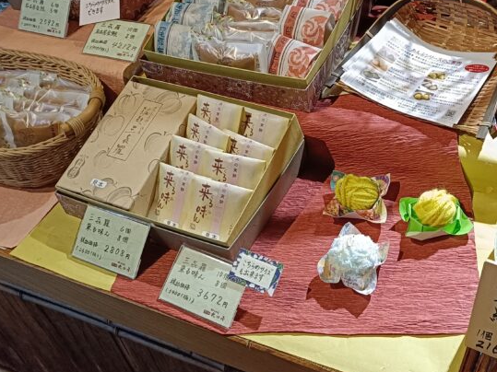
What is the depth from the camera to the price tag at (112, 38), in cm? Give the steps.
Opposite edges: (90, 34), (143, 44)
Physical size across the line of sight ≈ 8.4 cm
Size in pixels = sqrt((143 - 90)^2 + (44 - 34)^2) = 54 px
Focal length ≈ 680 px
Distance = focal length * physical size / size in pixels = 680 * 8.4 / 54 = 105.8 cm
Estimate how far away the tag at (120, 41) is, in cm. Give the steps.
Opposite edges: (89, 34), (143, 45)
Physical size across the line of sight ≈ 8.4 cm
Size in pixels = sqrt((143 - 89)^2 + (45 - 34)^2) = 55 px
Distance = focal length * physical size / size in pixels = 680 * 8.4 / 55 = 103.9 cm
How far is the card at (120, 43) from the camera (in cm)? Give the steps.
Opposite edges: (89, 34), (143, 44)
Physical size across the line of sight ≈ 8.4 cm
Size in pixels = sqrt((143 - 89)^2 + (44 - 34)^2) = 55 px
Distance = focal length * physical size / size in pixels = 680 * 8.4 / 55 = 103.9 cm
